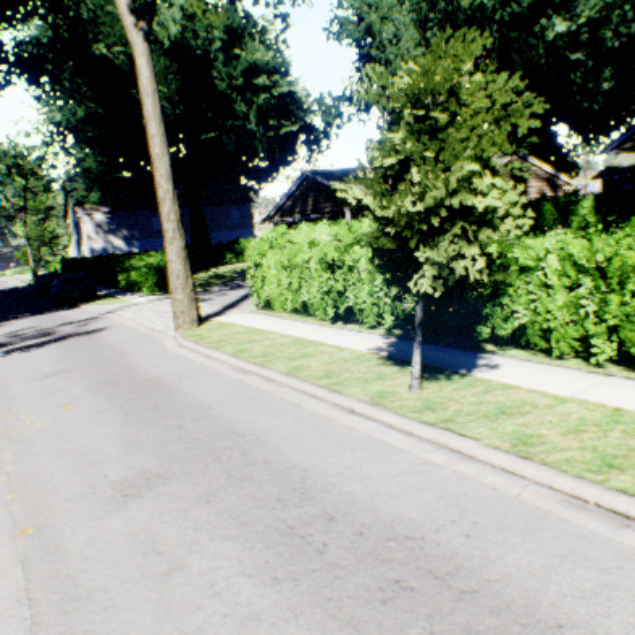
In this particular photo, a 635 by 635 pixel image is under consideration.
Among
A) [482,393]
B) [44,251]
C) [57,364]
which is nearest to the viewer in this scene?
[482,393]

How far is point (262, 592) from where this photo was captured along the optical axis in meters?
4.34

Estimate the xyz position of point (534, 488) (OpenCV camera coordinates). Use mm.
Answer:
(2230, 1747, 5192)

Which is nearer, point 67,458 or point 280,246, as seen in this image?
point 67,458

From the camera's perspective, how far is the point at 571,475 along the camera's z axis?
16.7ft

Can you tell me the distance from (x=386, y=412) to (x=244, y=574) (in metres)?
3.41

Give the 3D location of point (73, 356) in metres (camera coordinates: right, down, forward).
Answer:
(-6.76, 1.05, 15.27)

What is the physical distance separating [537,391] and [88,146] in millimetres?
54165

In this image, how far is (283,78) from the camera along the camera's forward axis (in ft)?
148

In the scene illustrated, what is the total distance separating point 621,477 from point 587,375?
10.6 feet

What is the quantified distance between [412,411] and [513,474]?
2046 mm

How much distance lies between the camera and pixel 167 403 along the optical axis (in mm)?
9778

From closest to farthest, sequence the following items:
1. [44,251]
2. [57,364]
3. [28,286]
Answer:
1. [57,364]
2. [28,286]
3. [44,251]

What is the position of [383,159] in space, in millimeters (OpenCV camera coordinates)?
(912, -2141, 6825)

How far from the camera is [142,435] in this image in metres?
8.30

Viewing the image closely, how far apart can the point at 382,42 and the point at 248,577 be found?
33.8 metres

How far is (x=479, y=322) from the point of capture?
1034 centimetres

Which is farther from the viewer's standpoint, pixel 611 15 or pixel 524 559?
pixel 611 15

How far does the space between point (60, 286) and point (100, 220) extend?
33.3m

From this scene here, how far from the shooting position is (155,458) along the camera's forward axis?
7.36 meters

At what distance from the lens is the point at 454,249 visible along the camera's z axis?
21.7 feet

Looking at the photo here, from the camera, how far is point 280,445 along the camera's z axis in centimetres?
719

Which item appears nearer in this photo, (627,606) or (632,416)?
(627,606)
